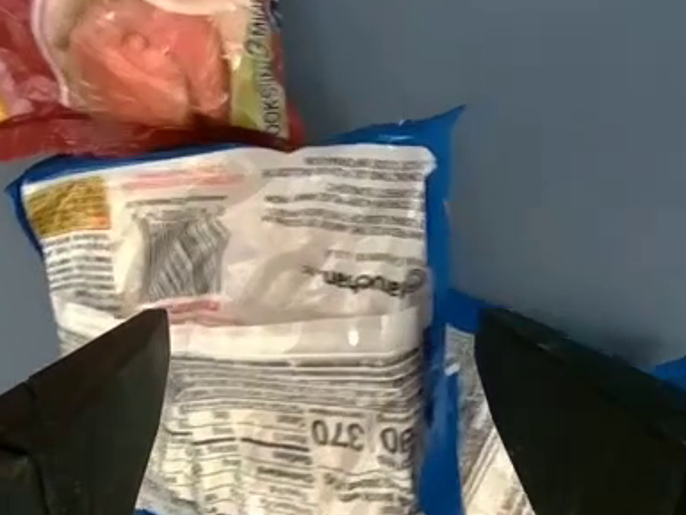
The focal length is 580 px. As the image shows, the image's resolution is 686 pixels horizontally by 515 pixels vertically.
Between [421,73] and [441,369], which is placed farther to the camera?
[421,73]

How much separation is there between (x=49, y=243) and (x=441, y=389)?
0.11m

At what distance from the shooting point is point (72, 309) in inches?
5.87

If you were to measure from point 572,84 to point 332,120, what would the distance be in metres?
0.06

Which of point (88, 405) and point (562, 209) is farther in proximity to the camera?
point (562, 209)

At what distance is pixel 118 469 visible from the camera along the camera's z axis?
79mm

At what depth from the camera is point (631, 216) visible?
0.15m

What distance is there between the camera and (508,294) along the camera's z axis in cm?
16.1

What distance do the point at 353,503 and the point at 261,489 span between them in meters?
0.02

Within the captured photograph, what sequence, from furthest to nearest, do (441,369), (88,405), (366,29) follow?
1. (366,29)
2. (441,369)
3. (88,405)

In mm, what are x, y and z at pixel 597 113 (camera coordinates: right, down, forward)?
(60, -35, 144)

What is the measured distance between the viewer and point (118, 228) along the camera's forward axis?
5.38 inches

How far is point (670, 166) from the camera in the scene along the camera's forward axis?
144 mm

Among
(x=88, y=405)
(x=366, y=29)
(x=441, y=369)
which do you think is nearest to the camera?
(x=88, y=405)

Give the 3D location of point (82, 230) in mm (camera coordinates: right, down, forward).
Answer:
(-66, -7, 141)

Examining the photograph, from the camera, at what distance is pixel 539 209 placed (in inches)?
6.03

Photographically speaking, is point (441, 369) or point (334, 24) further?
point (334, 24)

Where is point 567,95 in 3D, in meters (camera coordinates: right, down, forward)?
(0.053, -0.039, 0.144)

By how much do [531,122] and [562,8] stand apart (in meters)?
0.03

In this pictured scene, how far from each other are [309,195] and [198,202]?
0.088ft

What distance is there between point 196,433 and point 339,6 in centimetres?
11.2

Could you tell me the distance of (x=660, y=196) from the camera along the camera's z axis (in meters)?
0.15

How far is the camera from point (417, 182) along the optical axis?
0.11m
